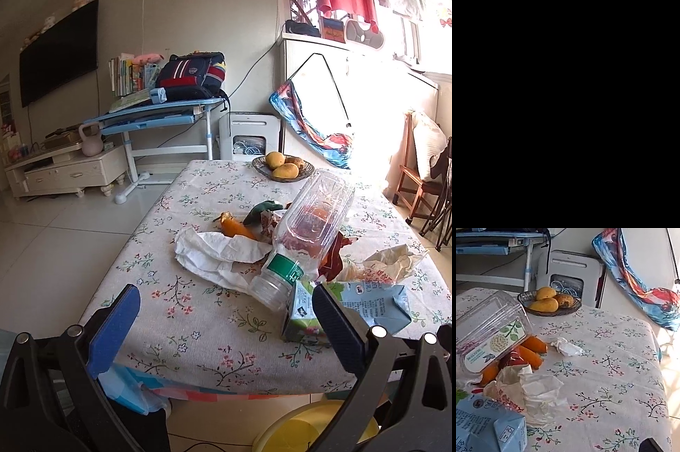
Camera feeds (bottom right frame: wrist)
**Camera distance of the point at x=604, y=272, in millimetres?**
1247

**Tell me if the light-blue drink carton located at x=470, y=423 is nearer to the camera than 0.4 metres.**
yes

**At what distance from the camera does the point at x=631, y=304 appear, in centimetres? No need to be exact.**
125

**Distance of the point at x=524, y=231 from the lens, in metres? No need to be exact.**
1.02

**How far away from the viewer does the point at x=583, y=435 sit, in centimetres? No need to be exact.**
22

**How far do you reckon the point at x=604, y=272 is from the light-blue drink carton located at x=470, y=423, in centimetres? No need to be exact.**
120

